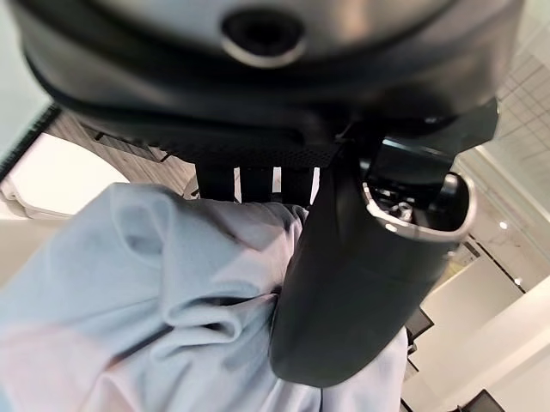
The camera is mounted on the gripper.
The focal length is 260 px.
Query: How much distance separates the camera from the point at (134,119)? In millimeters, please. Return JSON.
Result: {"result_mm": 54}
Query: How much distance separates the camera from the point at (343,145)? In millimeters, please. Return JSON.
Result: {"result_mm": 71}
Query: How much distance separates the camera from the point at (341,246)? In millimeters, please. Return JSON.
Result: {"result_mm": 70}
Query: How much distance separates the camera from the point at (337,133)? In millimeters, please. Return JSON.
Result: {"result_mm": 66}
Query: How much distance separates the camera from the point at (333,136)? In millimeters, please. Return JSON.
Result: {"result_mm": 68}
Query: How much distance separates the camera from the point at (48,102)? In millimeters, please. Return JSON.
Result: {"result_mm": 180}
